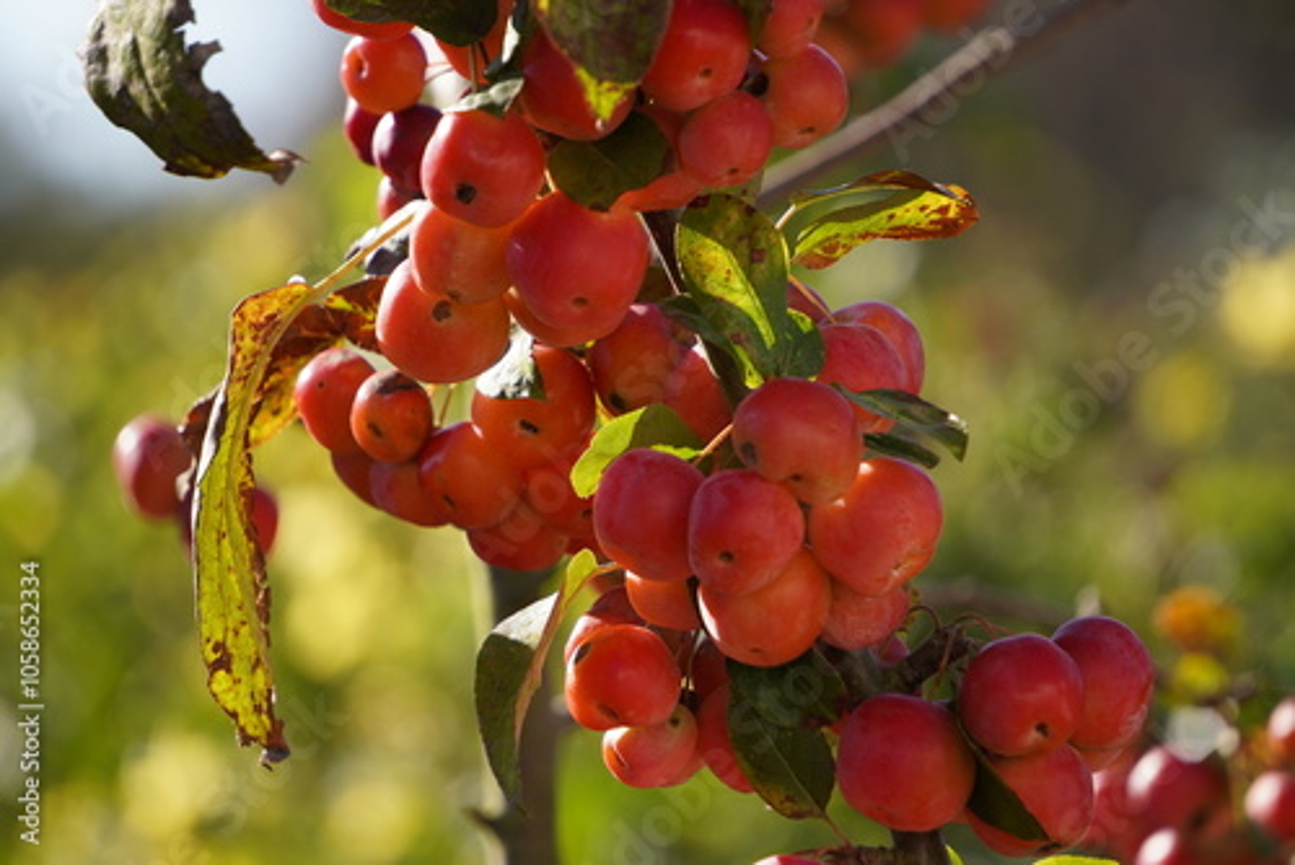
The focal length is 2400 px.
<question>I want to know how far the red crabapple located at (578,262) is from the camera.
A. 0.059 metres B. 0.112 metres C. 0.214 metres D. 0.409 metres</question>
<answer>D</answer>
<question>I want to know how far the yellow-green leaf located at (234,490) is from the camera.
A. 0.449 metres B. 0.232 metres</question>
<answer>A</answer>
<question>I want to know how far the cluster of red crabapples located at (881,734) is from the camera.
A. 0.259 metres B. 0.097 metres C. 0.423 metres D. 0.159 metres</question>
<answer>C</answer>
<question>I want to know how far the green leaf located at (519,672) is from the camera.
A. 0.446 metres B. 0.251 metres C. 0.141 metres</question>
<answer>A</answer>
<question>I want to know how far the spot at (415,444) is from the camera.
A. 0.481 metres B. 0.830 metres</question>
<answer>A</answer>
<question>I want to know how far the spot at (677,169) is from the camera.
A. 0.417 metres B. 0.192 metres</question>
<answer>A</answer>
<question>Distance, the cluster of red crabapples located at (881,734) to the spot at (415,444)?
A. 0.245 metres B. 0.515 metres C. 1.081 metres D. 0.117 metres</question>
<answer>D</answer>
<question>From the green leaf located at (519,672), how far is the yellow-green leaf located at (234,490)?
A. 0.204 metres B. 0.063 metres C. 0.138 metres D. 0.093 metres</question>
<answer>B</answer>
